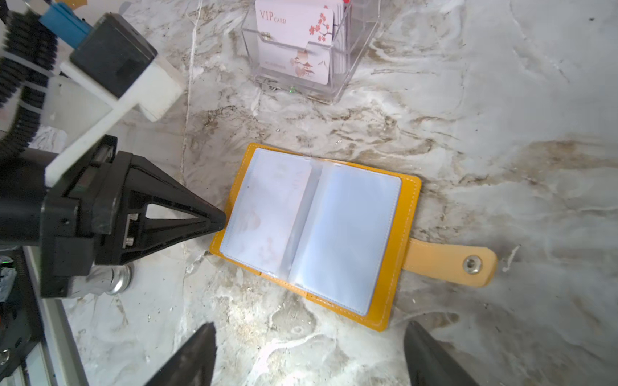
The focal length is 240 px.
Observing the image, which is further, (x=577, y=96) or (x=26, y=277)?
(x=26, y=277)

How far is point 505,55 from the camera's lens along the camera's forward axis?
7.59 inches

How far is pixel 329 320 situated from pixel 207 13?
0.39 m

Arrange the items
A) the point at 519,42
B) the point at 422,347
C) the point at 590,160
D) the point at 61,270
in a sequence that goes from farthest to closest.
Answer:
the point at 519,42 → the point at 590,160 → the point at 61,270 → the point at 422,347

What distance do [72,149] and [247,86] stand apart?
6.90 inches

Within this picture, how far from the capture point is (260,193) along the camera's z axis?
8.39 inches

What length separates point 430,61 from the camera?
21.2 cm

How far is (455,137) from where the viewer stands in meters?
0.19

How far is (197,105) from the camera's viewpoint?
29.0cm

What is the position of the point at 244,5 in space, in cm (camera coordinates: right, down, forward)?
(-8.2, -22.6, 31.7)

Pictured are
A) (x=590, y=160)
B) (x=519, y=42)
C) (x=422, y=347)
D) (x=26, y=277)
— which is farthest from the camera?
(x=26, y=277)

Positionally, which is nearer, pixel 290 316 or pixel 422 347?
pixel 422 347

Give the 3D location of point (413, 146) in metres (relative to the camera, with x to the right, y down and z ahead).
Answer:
(0.083, -0.034, 0.194)

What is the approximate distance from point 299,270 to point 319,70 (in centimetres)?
16.1

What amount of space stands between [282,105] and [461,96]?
0.16m

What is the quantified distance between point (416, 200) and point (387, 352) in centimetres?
9.7

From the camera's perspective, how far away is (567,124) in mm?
165

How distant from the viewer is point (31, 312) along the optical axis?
26.4cm

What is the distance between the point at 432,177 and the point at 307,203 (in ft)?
0.32

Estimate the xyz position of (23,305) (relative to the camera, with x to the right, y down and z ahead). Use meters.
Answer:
(-0.310, 0.115, 0.266)

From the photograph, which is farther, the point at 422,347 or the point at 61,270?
the point at 61,270

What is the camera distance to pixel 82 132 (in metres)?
0.14

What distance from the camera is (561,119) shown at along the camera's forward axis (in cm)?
16.7
